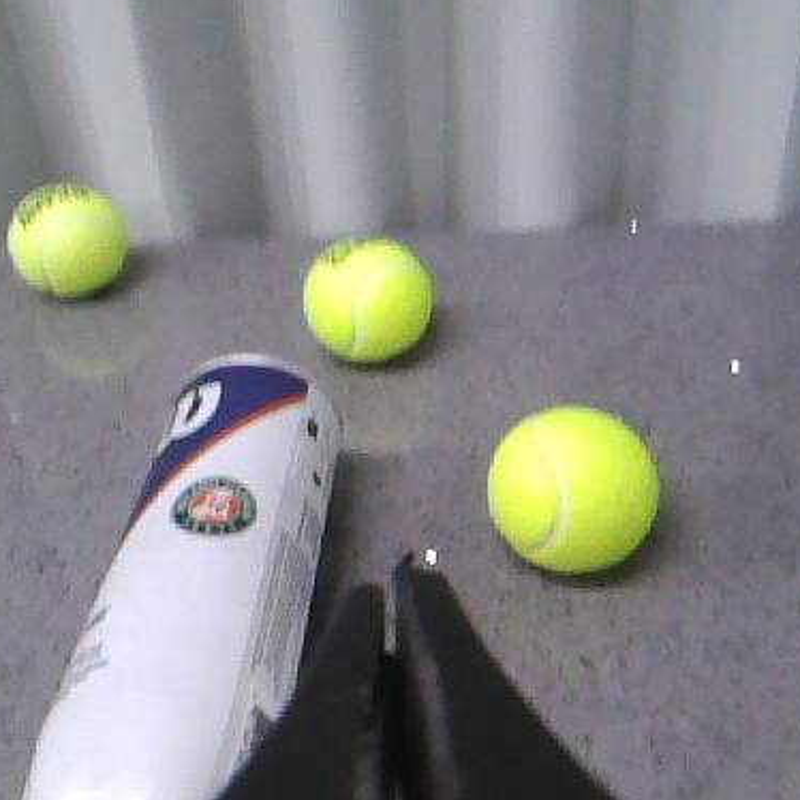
how far is the can at (182, 666) away from the gripper tips
Report lengths in inches. Number only.
8.5
how far is the tennis ball at (572, 469) away from the gripper tips
Report lengths in inches. Number only.
11.2
